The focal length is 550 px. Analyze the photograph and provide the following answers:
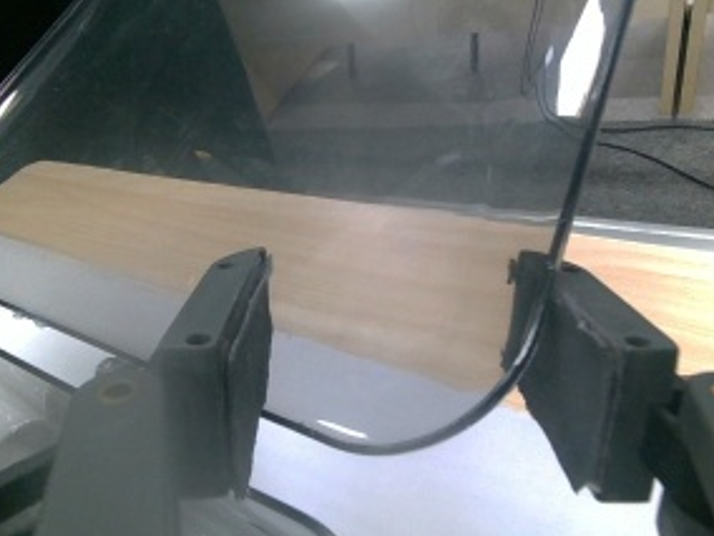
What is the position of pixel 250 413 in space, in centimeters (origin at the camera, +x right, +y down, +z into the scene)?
(-1.6, 2.2, 8.3)

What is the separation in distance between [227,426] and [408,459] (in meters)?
0.123

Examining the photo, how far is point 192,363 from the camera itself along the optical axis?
0.227ft

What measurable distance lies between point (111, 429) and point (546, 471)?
143 millimetres

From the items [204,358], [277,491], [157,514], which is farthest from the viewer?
[277,491]

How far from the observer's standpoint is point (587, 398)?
2.87 inches

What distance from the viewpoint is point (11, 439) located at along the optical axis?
9.49 inches

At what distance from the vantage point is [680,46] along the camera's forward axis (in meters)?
1.114

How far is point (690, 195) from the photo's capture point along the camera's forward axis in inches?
42.54

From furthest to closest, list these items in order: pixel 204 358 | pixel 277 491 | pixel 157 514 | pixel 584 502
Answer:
pixel 277 491 → pixel 584 502 → pixel 204 358 → pixel 157 514

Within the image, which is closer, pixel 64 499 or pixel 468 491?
pixel 64 499

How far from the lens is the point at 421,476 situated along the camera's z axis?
17.8 centimetres

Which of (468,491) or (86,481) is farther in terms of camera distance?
(468,491)

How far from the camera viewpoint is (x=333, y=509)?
17.9 centimetres

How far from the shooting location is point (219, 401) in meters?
0.071

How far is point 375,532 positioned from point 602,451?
11.9 cm

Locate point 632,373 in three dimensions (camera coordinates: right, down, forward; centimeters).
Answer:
(3.4, 1.3, 6.8)

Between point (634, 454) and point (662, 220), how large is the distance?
3.731 feet

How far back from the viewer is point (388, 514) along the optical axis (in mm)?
173

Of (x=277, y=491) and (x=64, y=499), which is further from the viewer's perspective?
(x=277, y=491)

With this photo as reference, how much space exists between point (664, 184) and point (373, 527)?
3.791 feet

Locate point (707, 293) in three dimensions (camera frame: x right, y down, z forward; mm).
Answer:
(139, 10, 219)

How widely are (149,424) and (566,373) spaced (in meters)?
0.055
